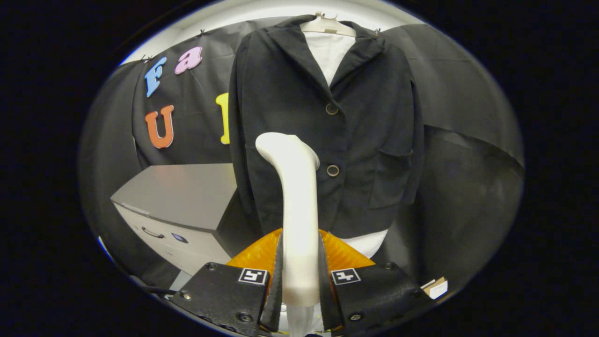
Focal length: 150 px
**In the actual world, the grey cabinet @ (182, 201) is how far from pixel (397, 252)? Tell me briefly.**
The distance of the grey cabinet @ (182, 201) from pixel (397, 252) is about 43.9 inches.

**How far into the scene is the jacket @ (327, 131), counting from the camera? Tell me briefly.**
The jacket @ (327, 131) appears at a camera distance of 9.8 inches.

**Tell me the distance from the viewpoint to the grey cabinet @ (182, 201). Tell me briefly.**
The range from the camera to the grey cabinet @ (182, 201) is 10.2 inches.

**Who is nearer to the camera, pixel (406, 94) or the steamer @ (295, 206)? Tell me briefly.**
Out of pixel (406, 94) and the steamer @ (295, 206), closest to the camera is the steamer @ (295, 206).

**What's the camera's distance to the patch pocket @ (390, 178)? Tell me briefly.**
The distance from the camera to the patch pocket @ (390, 178) is 10.9 inches.

